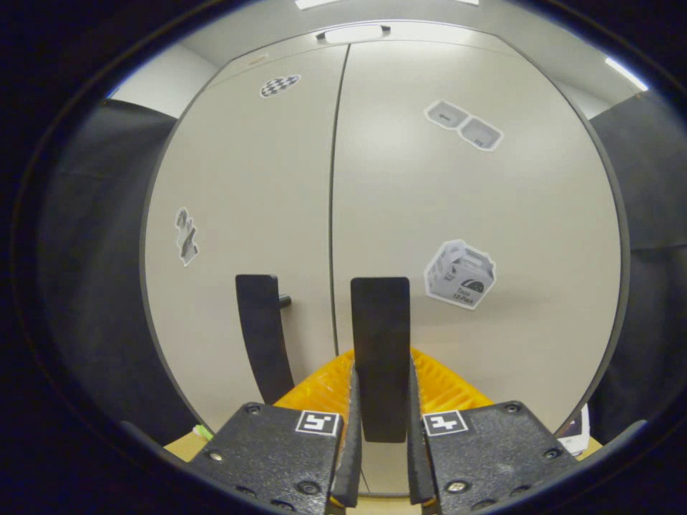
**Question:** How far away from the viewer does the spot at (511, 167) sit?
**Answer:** Roughly 12.0 cm.

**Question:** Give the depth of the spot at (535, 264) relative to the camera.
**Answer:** Estimated at 11.5 cm.

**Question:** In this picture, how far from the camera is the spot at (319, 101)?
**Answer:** Estimated at 16.1 cm.

